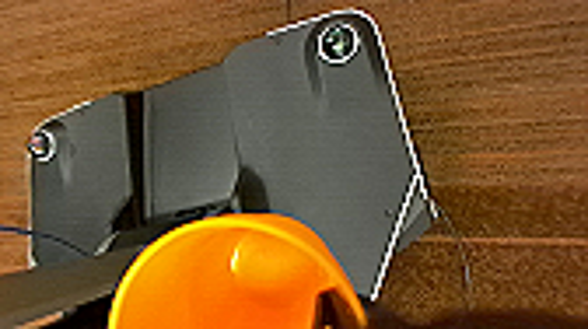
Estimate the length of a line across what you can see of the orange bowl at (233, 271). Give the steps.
Physical span ≈ 7.1 cm
Edge pixels: (127, 271), (341, 271)
Span in the image = 341 - 127 = 214 px
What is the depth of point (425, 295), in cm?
61.5
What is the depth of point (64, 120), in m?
0.583
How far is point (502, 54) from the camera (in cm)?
52.8
